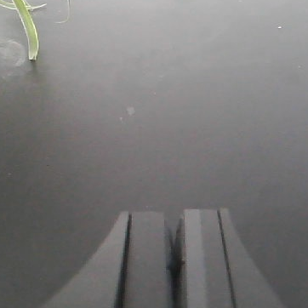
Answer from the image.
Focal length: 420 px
Q1. How far back from the lens is point (x=186, y=151)? (Unit: cm) Roughly is fine.
A1. 36

Q2. Need to know how much deeper point (x=174, y=34) is than the bare black counter at (x=234, y=117). (Unit: cm) Roughly is fine.
A2. 16

Q3. How far is point (x=42, y=11) from me, looking through this camera? (Unit: cm) Roughly is fine.
A3. 66

